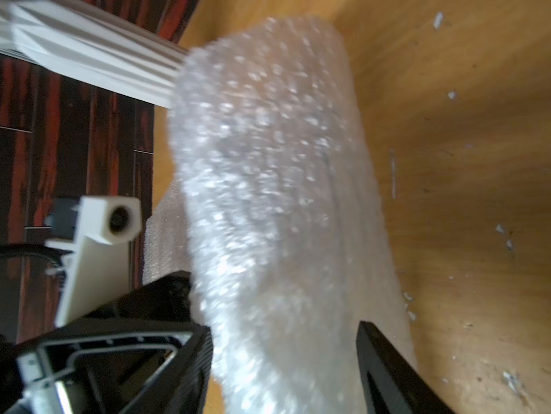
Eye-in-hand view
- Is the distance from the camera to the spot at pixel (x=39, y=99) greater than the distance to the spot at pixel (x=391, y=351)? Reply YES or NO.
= YES
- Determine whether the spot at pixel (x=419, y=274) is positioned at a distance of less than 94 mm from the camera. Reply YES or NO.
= NO
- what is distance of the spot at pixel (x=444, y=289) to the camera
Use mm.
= 127
